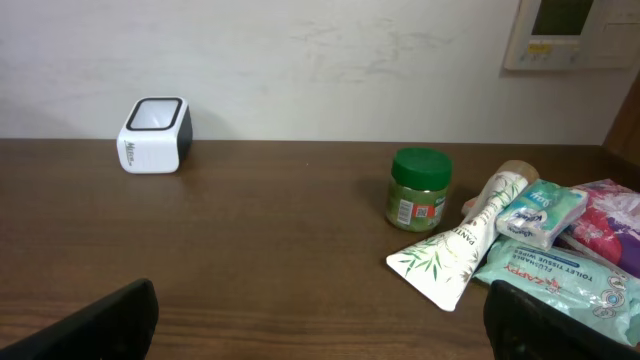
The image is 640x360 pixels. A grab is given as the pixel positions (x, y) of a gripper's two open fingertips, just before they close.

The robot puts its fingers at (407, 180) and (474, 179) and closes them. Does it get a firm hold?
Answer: No

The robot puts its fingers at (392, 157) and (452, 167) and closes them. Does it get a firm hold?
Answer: No

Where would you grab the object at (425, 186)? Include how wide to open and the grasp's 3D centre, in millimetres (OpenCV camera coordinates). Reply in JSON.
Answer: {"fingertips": [[382, 175], [457, 188]], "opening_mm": 87, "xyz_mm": [121, 4, 386]}

